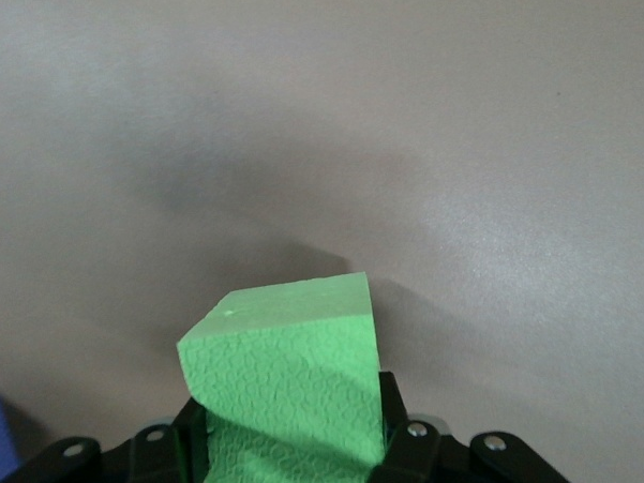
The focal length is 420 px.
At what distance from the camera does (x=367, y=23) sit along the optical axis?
189mm

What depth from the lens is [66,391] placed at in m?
0.22

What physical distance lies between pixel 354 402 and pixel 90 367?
0.513ft

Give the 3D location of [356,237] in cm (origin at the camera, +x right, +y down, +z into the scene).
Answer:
(1.6, -0.2, 19.6)

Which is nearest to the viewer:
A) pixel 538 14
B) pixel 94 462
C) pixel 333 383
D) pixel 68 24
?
pixel 94 462

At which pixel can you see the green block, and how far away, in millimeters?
[287, 353], 130 millimeters

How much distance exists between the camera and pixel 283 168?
7.78 inches

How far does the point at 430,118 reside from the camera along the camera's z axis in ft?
0.62

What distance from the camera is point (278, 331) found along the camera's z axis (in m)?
0.13

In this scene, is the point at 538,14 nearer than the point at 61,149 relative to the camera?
Yes

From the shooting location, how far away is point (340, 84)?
0.19m

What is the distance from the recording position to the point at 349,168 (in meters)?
0.19

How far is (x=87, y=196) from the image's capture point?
0.21m

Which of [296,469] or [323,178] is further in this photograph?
[323,178]

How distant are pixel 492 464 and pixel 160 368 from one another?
0.17 metres

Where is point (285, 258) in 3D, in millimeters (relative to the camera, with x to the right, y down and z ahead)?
(-17, 8, 201)

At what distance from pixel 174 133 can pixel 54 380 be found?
0.14m

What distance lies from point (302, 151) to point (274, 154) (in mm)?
13
